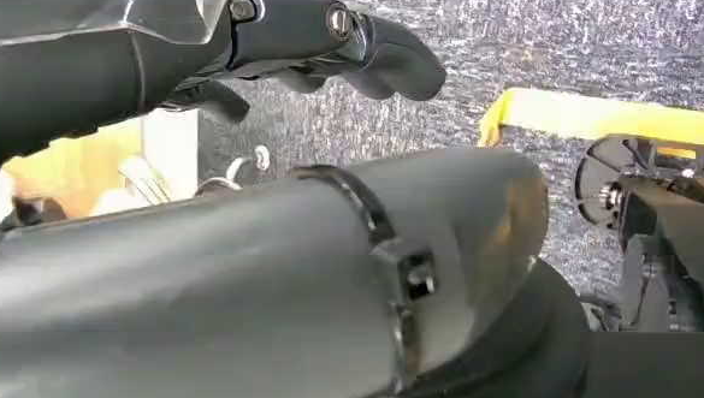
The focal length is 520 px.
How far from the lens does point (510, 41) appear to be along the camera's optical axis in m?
0.625

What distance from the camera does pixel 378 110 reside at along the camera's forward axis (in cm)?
78.3

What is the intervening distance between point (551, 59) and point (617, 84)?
0.249ft

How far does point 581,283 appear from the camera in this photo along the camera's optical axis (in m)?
0.619

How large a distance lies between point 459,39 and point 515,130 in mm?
137

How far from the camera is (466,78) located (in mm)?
673

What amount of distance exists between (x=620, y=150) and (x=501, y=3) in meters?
0.219

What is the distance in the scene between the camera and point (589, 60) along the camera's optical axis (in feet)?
1.873

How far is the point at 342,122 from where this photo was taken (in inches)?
33.09

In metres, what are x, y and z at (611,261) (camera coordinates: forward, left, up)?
(0.591, -0.286, -0.070)

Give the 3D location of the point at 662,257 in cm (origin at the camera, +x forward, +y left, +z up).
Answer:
(30.4, -17.5, -3.4)

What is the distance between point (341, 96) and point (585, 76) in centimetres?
37.0

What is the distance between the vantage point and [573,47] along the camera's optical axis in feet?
1.898

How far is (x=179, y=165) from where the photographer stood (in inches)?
45.21

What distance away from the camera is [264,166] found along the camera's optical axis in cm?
101.4

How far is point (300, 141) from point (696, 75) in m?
0.583

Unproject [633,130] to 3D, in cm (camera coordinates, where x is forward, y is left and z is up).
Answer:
(55.3, -28.7, 7.0)
